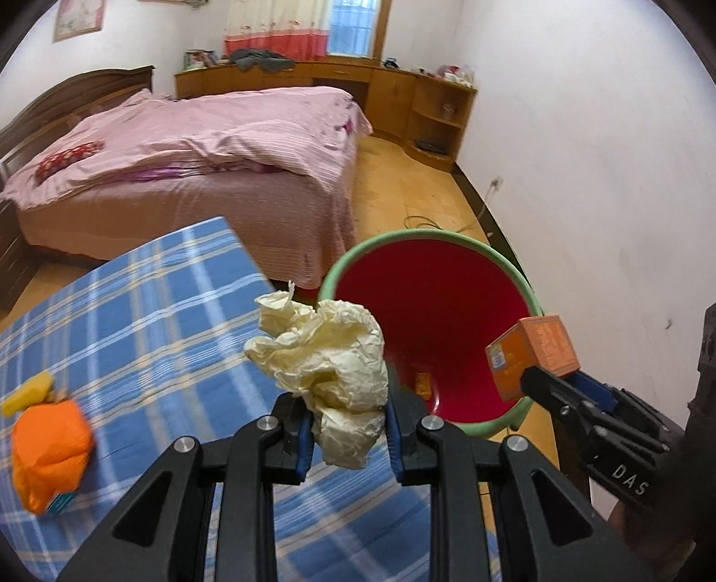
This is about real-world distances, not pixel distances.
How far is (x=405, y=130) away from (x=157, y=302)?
280.6 cm

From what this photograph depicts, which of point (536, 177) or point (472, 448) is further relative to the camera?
point (536, 177)

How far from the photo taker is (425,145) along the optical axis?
2.294 metres

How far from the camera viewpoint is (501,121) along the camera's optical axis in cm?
135.3

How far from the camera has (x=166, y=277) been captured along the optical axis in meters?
0.268

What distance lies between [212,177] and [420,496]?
0.837 m

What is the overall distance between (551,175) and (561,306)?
586 millimetres

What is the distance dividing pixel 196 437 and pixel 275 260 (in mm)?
695

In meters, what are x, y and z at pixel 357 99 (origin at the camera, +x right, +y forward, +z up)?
(0.002, 2.443, 2.006)

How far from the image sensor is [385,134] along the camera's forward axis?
2580 millimetres

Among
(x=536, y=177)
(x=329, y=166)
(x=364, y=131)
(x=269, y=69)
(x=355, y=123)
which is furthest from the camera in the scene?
(x=269, y=69)

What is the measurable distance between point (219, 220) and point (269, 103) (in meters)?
1.294

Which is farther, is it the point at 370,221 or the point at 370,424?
the point at 370,221

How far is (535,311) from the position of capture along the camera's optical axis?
0.886 ft

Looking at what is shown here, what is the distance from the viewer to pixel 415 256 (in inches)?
13.55

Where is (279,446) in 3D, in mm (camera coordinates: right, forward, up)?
(-23, 70, -45)

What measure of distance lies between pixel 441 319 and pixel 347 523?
315 millimetres

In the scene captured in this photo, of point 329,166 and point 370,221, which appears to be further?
point 370,221

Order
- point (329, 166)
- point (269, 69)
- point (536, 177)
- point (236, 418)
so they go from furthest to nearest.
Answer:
1. point (269, 69)
2. point (536, 177)
3. point (329, 166)
4. point (236, 418)

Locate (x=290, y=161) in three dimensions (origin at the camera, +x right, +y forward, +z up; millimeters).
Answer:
(-169, 646, 329)

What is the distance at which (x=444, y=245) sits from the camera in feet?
1.099

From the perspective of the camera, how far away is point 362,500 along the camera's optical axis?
0.153 meters

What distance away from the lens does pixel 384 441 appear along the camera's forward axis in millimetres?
185
